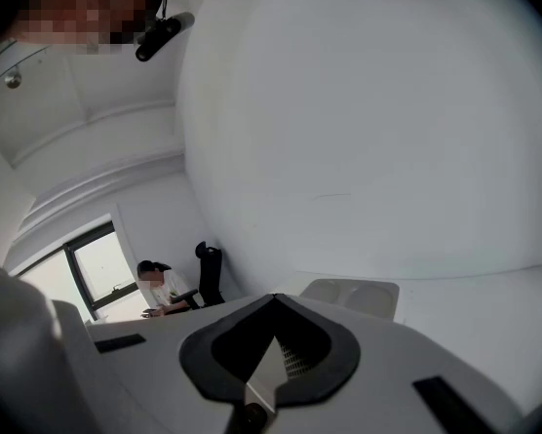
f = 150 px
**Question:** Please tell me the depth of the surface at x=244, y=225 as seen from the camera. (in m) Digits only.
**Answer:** 0.848

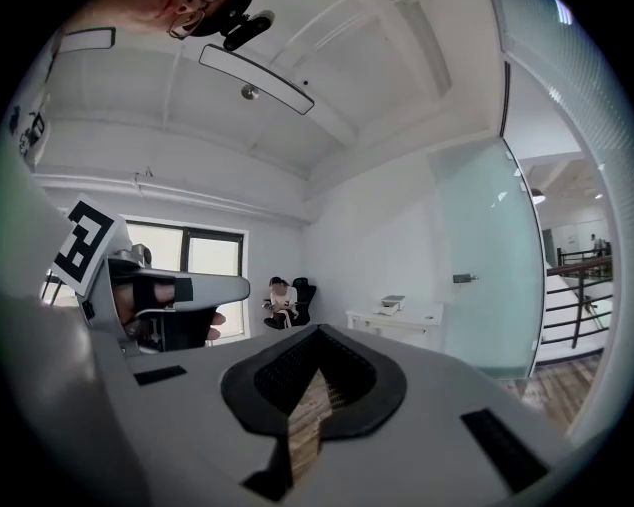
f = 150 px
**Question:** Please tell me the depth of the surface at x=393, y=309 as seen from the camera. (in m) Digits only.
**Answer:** 1.144

